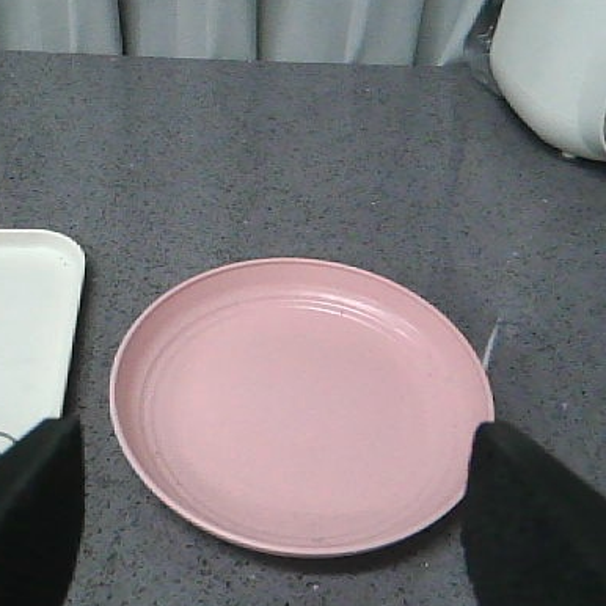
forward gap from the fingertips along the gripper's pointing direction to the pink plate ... 27 cm.
